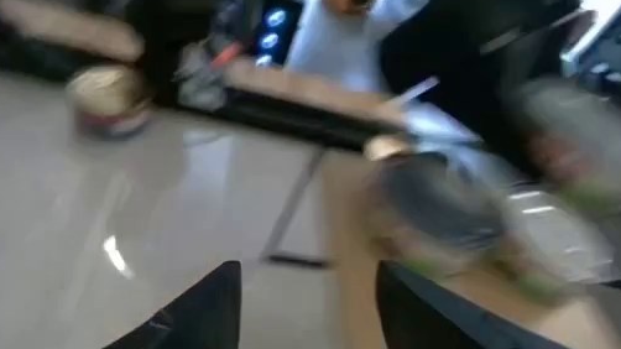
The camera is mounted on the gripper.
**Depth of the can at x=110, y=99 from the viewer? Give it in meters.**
0.434 meters or so.

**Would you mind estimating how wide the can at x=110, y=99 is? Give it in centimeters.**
Something like 7.8 centimeters.

